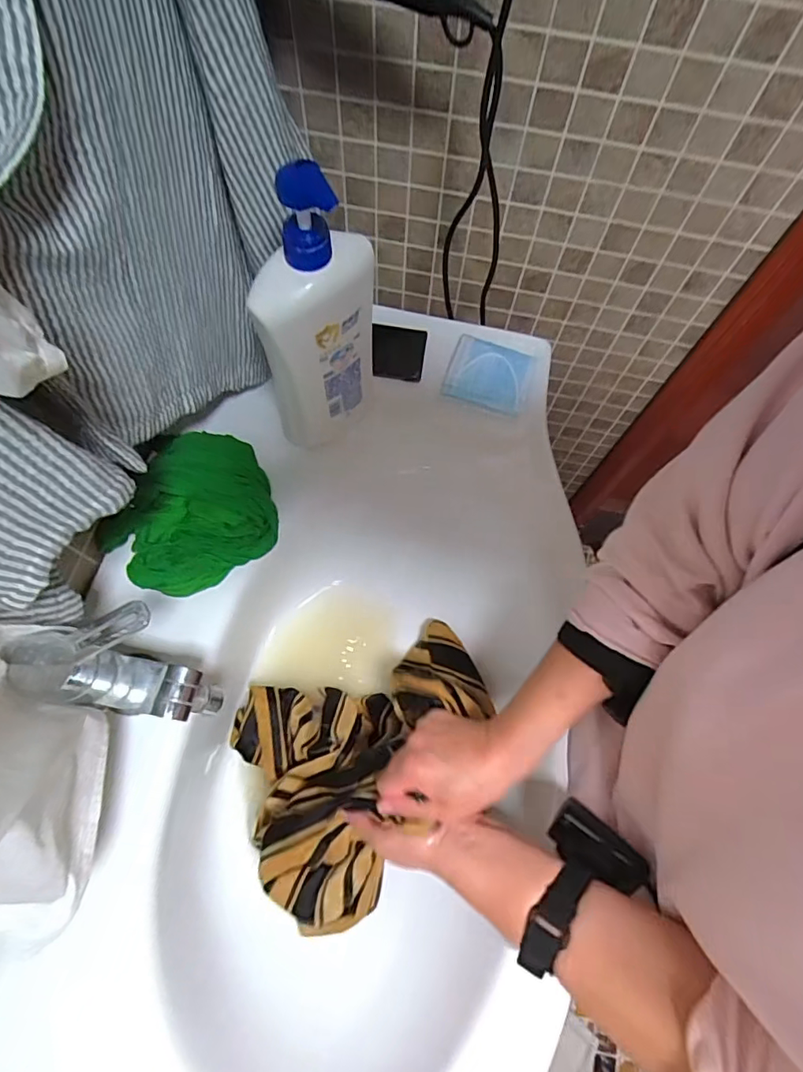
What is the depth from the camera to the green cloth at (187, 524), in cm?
50.4
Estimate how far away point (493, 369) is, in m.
0.611
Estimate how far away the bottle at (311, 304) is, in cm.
46.3
